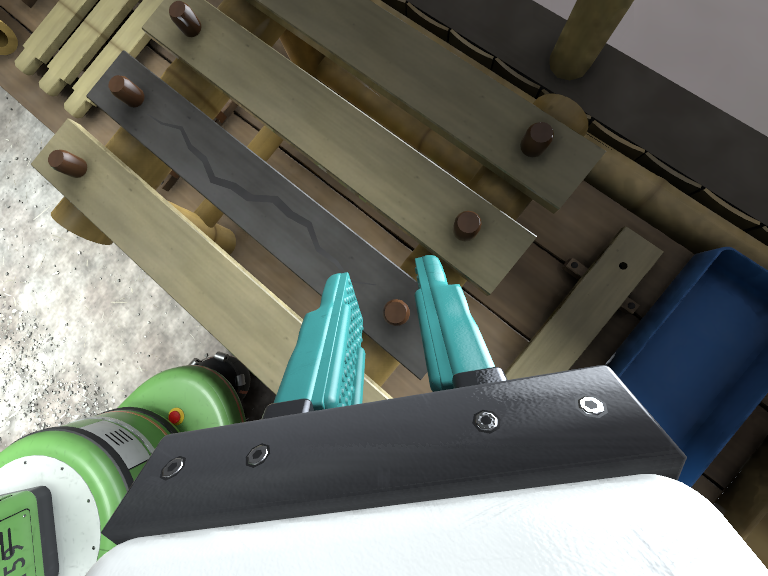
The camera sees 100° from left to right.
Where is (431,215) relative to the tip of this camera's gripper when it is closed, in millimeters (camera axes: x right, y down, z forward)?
(27, -45, 44)

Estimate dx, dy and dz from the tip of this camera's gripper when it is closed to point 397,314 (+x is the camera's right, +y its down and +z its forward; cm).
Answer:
(0.6, 1.3, 2.5)

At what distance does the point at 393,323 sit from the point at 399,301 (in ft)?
0.041

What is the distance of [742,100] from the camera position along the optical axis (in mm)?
1061

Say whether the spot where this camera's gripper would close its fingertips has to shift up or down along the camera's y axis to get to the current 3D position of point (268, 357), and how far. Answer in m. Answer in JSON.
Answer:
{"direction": "down", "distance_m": 0.042}

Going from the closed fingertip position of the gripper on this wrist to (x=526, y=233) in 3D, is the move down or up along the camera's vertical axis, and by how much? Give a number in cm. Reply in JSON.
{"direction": "up", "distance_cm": 3.3}

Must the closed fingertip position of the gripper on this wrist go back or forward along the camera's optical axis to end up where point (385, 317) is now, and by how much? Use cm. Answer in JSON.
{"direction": "forward", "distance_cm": 2.7}

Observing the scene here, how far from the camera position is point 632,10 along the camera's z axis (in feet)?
3.714

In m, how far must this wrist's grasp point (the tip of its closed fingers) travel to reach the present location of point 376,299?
0.043

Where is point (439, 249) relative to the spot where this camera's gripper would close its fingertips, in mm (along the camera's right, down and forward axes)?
(32, -24, 41)

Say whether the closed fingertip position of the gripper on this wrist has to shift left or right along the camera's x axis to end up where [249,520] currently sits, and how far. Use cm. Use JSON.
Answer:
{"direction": "left", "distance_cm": 2.4}

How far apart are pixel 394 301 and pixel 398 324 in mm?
13

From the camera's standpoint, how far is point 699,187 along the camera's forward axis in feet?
1.125

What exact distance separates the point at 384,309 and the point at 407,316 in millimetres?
13

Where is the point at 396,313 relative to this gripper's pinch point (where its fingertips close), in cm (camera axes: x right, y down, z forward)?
(0.5, 1.3, 2.6)

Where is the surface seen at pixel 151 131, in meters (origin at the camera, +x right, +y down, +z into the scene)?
(-0.162, -0.109, 0.227)

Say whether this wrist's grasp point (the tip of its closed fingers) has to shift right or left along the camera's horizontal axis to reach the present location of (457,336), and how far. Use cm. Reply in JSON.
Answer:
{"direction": "right", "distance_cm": 1.9}

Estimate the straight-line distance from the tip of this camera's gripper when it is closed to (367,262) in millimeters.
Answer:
50

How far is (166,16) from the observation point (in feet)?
0.769

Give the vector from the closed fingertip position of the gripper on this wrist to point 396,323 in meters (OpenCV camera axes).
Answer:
(0.005, 0.018, 0.025)
